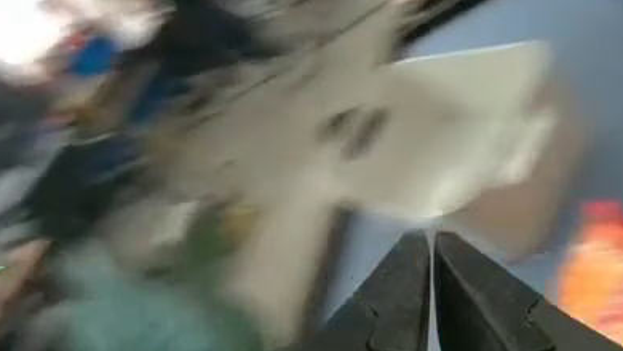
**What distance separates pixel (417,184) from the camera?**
18.9 in

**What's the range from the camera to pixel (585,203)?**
12.6 in

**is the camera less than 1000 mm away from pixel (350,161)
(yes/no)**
Yes

